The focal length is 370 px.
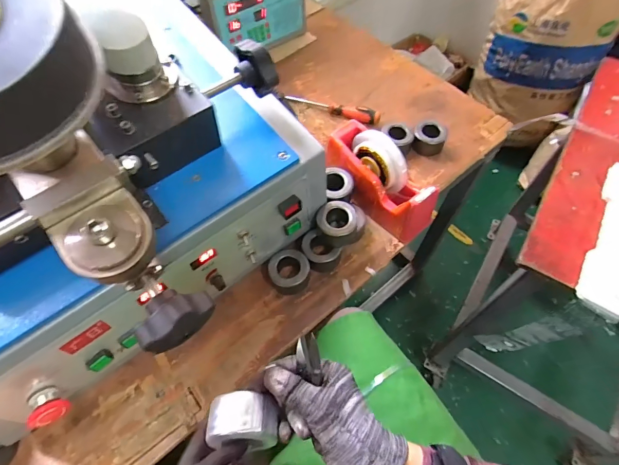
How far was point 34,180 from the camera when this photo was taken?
0.278 metres

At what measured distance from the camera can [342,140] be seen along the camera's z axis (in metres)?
0.602

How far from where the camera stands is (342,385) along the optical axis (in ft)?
1.070

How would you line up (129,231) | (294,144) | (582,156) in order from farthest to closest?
(582,156) > (294,144) > (129,231)

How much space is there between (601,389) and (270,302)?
1165mm

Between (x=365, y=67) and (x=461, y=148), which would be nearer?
(x=461, y=148)

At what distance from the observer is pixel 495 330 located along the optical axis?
72.3 cm

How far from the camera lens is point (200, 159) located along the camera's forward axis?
0.432m

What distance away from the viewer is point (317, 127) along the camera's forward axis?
2.373 feet

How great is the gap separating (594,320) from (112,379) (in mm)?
665

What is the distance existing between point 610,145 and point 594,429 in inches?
24.93

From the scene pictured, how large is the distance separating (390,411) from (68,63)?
491 mm

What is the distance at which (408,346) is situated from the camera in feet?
3.645

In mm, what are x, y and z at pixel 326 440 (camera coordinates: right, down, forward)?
(14, 172, 302)

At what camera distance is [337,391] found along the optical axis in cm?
31.9

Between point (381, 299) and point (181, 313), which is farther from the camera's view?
point (381, 299)

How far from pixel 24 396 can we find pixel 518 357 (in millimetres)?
1224

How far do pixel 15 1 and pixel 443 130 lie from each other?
2.039 ft

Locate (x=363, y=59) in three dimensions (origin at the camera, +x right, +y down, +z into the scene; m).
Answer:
(0.119, -0.380, 0.803)

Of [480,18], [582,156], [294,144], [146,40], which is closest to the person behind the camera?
[146,40]

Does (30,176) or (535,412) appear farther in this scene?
(535,412)

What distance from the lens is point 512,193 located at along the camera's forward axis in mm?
1359

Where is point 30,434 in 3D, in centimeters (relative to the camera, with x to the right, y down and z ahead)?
(-35.0, 25.4, 45.8)
